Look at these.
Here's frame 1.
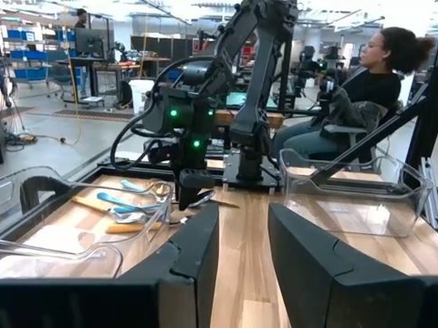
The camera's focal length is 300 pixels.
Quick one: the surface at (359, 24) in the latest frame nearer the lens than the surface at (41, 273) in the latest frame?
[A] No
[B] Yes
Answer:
[A] No
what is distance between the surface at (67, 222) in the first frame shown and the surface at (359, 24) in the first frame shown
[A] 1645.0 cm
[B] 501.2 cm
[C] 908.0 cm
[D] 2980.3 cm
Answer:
[B] 501.2 cm
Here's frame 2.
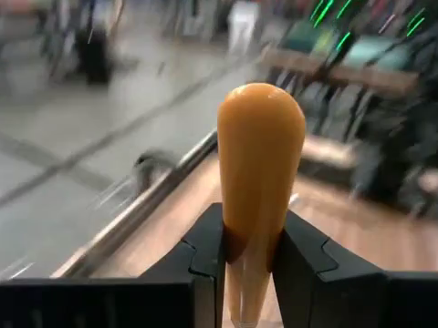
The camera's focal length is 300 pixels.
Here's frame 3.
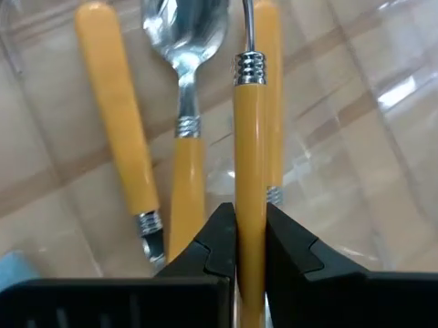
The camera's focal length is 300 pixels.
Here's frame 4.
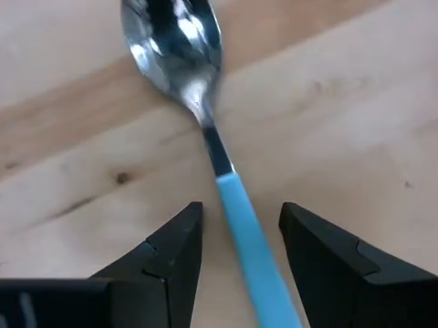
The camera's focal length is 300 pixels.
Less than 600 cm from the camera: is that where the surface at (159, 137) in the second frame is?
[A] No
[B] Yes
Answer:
[B] Yes
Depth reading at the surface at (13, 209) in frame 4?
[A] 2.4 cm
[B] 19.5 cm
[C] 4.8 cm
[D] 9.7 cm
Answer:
[D] 9.7 cm
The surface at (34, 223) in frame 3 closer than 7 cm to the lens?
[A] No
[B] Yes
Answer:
[A] No
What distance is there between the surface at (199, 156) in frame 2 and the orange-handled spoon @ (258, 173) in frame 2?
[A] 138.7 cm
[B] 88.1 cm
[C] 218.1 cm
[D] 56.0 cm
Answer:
[D] 56.0 cm
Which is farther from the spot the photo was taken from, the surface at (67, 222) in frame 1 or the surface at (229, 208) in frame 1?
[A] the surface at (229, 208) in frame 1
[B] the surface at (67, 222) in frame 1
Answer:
[A] the surface at (229, 208) in frame 1
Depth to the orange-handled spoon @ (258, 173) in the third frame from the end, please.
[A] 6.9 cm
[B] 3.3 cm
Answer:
[A] 6.9 cm
